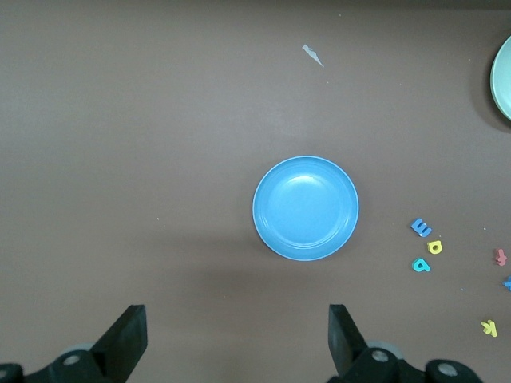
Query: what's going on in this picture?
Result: a blue plate sits on a grey-brown surface with small colourful letter-shaped pieces to its right, part of a pale teal dish at the edge, and two black gripper fingers at the bottom.
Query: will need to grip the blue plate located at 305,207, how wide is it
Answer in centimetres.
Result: around 19.7 cm
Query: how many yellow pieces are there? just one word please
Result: two
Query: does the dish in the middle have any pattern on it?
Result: no, it's plain and shiny
